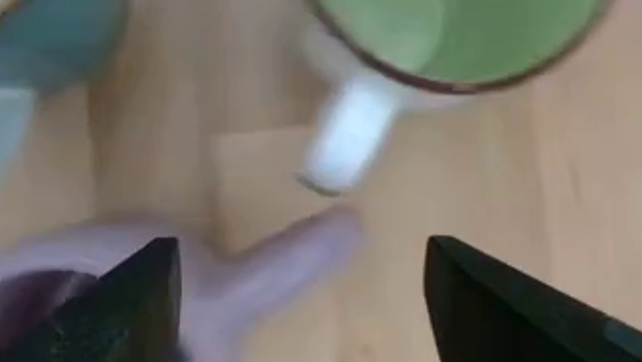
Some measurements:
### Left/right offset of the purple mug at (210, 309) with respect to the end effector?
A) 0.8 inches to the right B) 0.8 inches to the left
B

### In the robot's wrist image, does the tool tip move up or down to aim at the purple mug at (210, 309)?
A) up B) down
B

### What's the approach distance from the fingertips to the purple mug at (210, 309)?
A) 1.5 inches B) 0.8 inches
A

